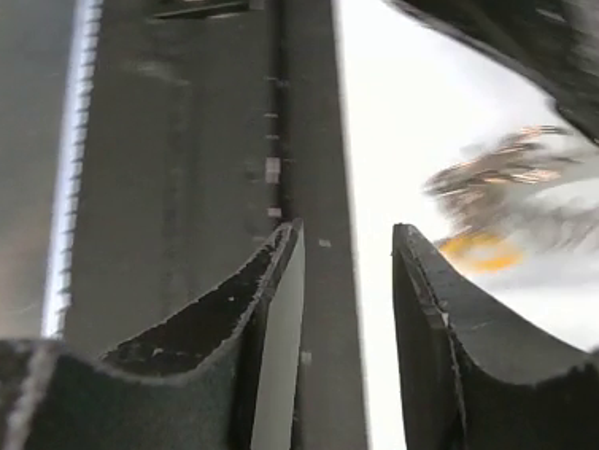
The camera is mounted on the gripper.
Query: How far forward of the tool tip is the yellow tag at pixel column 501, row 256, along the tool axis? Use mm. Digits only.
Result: 81
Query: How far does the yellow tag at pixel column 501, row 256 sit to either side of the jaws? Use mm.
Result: right 76
